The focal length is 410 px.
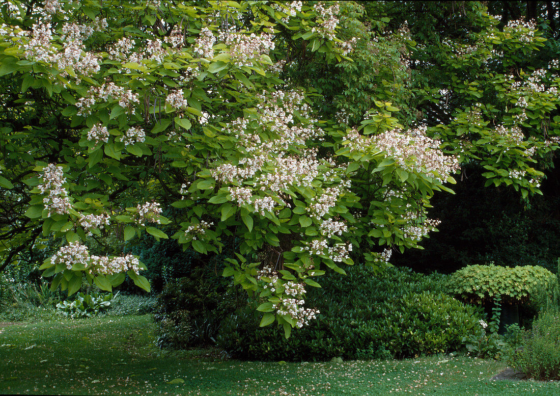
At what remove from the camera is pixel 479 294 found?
6.10m

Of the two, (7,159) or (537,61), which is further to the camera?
(537,61)

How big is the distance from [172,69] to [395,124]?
2701mm

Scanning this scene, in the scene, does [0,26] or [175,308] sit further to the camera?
[175,308]

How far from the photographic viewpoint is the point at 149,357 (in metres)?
6.38

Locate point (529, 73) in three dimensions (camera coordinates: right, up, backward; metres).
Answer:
(4.60, 2.29, -7.64)

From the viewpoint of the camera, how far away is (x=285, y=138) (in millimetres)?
4734

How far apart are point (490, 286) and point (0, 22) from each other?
6.74 metres

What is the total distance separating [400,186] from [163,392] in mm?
3401

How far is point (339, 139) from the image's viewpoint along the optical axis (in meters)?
5.56

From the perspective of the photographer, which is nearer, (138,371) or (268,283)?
(268,283)

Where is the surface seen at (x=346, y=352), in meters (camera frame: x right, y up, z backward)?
(0.89, -2.08, -5.56)

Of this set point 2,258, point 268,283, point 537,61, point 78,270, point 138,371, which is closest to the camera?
point 78,270

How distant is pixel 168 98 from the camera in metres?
3.59

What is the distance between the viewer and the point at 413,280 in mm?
6840

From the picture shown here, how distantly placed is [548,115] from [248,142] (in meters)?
5.95

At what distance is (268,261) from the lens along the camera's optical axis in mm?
5766

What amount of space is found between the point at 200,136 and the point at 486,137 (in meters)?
4.49

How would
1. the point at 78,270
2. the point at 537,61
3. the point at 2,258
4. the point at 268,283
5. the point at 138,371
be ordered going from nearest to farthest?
the point at 78,270 < the point at 268,283 < the point at 138,371 < the point at 2,258 < the point at 537,61

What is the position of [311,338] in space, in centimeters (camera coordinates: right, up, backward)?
(43, -191, -564)

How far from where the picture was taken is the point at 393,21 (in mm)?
7898

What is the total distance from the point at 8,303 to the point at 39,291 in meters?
1.06

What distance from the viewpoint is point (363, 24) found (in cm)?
586
